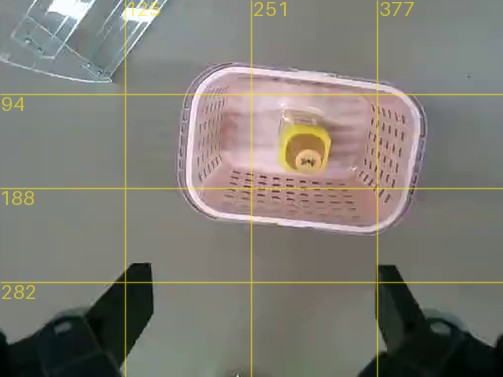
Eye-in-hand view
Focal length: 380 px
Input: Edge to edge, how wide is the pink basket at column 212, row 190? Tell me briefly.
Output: About 7.8 inches.
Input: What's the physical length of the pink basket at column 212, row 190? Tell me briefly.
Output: close to 11.8 inches
